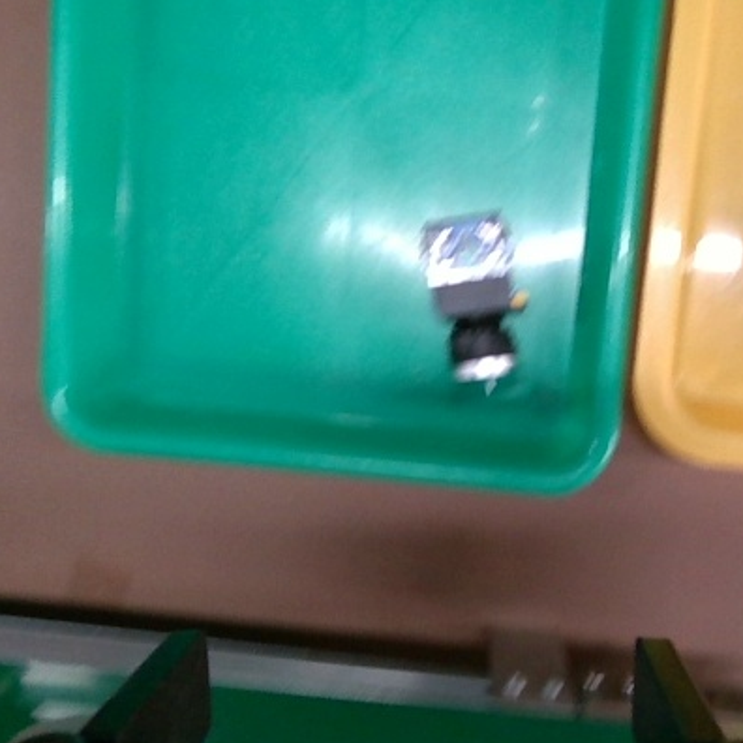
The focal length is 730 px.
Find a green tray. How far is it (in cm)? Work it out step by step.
Pixel: (272, 106)
Endpoints: (47, 199), (644, 216)
Apparent size = sqrt((644 - 47)^2 + (216 - 199)^2) = 597 px
Actual size ≈ 25.2 cm
Distance from the camera = focal length * actual size / apparent size = 730 * 25.2 / 597 = 30.8 cm
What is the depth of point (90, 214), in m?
0.317
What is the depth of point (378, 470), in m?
0.315
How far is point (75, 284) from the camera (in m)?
0.316
